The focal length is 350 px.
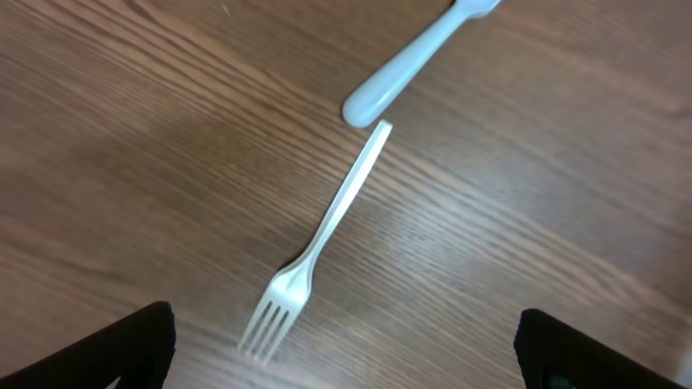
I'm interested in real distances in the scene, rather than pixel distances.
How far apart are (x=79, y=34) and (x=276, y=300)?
8.45 inches

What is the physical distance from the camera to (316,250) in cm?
22.7

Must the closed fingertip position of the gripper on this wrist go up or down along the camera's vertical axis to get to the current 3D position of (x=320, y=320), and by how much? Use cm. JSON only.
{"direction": "down", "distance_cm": 4.8}

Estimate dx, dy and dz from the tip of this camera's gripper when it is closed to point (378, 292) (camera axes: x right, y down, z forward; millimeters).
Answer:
(22, 30, 136)

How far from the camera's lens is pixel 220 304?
0.227 meters

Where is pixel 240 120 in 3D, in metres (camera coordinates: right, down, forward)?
(-0.070, -0.049, 0.228)

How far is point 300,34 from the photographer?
230 mm

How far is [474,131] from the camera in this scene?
23.4 centimetres

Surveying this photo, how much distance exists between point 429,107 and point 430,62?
3.1 centimetres

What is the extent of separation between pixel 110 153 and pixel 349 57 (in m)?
0.167

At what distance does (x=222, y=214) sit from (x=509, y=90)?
0.683 feet

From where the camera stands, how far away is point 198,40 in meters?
0.228

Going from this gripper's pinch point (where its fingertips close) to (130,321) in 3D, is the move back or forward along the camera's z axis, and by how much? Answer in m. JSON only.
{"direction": "back", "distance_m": 0.017}

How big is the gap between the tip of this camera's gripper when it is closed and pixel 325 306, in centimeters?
14.0

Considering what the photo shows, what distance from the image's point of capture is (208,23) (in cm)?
22.8

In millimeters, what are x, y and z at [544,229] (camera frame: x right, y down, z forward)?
(133, 23, 236)

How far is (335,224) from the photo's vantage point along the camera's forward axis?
0.229 metres

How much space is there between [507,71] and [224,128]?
0.192 meters

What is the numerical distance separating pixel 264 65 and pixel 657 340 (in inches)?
12.81

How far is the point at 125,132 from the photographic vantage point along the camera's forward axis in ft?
0.739

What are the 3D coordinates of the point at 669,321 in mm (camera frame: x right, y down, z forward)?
(222, 86, 239)

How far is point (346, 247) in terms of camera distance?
0.756 feet
